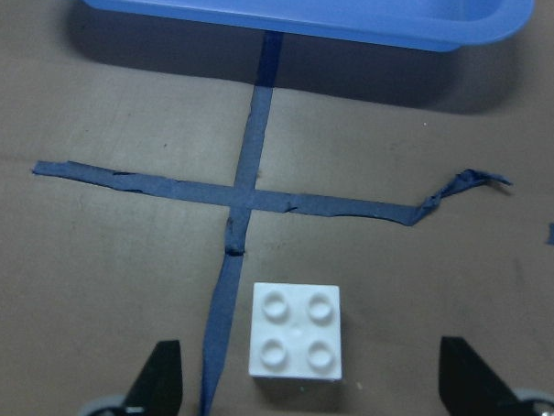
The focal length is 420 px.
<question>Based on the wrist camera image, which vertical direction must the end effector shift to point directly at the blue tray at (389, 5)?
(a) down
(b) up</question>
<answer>b</answer>
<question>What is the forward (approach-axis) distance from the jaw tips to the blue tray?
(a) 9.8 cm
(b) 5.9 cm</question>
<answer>a</answer>
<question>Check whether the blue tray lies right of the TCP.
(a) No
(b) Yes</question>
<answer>b</answer>
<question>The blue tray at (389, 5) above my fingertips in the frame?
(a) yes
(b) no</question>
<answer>a</answer>
